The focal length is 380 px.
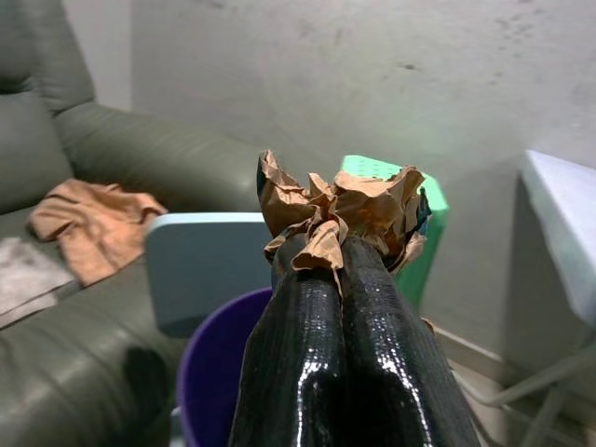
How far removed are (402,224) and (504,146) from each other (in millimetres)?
1039

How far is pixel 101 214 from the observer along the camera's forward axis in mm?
805

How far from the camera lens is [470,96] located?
998 mm

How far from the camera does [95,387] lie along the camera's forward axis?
50.3cm

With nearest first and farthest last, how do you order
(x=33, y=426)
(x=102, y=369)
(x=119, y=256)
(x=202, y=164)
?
1. (x=33, y=426)
2. (x=102, y=369)
3. (x=119, y=256)
4. (x=202, y=164)

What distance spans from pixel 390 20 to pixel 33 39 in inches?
35.25

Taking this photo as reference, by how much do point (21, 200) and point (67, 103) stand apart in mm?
286

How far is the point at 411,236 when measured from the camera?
125 mm

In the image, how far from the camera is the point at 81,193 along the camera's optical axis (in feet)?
2.78

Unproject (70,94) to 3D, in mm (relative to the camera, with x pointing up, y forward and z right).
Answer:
(333, 965, -606)

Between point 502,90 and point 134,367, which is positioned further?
point 502,90

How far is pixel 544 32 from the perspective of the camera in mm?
895

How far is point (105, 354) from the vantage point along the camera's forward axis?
53.7 cm

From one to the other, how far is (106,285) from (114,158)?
375mm

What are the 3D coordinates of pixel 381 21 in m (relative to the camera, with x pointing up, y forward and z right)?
(0.551, 1.024, 0.212)

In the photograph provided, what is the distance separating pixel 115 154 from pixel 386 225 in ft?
3.08

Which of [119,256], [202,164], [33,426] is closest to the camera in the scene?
[33,426]

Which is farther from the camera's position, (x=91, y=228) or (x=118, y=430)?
(x=91, y=228)

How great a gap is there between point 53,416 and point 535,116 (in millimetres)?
1146

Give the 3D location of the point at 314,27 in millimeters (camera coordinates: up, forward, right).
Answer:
(579, 1107, 31)

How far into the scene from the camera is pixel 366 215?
11.3 centimetres

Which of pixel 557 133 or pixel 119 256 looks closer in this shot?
pixel 119 256

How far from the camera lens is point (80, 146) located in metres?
0.93
